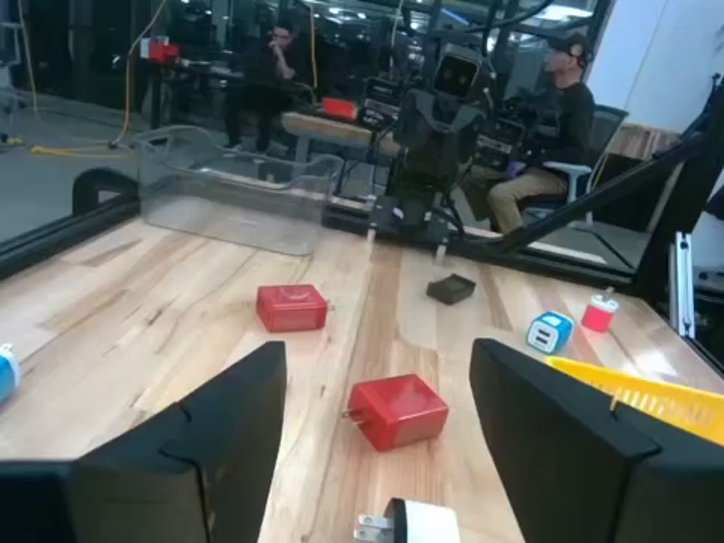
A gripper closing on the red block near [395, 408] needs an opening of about 2.5 inches.
